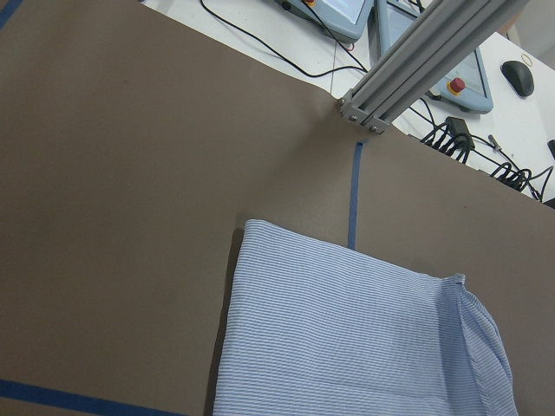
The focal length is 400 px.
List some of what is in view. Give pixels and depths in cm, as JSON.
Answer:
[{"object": "aluminium post", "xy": [425, 61], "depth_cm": 43.4}]

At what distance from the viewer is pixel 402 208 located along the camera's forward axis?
50.6 centimetres

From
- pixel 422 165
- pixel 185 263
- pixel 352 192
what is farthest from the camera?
pixel 422 165

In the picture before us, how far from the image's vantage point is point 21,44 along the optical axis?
1.208ft

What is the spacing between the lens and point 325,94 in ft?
1.735

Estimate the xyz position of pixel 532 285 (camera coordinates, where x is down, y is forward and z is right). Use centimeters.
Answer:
(10.5, 56.0, 35.5)

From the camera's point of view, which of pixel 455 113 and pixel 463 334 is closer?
pixel 463 334

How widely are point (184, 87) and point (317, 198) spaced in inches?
7.40

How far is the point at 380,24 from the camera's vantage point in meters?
0.825

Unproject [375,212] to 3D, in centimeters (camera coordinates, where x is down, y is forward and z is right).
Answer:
(0.3, 48.1, 11.6)

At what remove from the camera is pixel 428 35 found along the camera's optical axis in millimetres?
411

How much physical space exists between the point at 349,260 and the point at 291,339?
0.370 feet

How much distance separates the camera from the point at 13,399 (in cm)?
26.1

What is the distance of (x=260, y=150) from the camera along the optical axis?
0.443 meters

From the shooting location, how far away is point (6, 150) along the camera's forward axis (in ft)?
1.064

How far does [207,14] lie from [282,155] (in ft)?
1.117

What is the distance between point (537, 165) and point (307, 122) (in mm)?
703

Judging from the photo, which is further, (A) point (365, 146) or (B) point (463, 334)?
(A) point (365, 146)
